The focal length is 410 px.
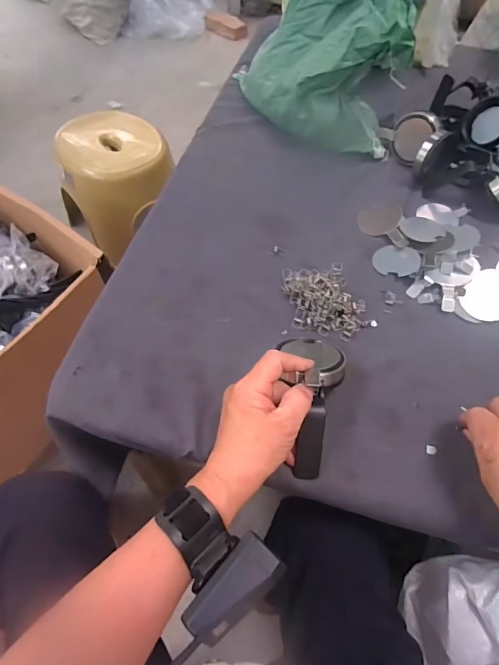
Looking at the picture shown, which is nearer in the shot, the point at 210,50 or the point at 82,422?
the point at 82,422

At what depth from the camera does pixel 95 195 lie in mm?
966

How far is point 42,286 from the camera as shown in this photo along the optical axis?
2.310 feet

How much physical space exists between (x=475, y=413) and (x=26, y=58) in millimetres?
2208

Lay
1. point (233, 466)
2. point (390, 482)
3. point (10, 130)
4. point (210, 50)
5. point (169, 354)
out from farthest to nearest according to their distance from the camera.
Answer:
point (210, 50)
point (10, 130)
point (169, 354)
point (390, 482)
point (233, 466)

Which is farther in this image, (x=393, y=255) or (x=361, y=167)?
(x=361, y=167)

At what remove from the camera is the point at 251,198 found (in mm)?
550

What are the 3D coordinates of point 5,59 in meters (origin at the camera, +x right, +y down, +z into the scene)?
(-1.021, -1.147, 1.700)

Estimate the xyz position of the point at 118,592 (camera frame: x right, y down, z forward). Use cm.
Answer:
(-8.2, 16.3, 25.4)

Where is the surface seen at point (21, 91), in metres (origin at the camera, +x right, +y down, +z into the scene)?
(-0.885, -0.934, 1.573)

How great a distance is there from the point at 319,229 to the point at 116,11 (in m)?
1.944

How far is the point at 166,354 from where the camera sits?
0.420 m

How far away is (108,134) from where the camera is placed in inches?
39.43

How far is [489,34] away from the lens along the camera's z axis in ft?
2.826

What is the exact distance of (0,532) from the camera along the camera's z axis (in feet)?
1.221

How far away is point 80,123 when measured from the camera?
99.7 cm

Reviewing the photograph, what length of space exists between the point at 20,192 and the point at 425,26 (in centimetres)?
148.7

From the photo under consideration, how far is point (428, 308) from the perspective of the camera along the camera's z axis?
466mm

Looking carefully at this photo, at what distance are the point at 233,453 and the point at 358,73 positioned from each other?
0.550 m

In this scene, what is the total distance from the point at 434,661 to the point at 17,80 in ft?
6.792

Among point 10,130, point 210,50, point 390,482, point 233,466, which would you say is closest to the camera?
point 233,466

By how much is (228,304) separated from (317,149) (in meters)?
0.321

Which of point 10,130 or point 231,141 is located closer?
point 231,141
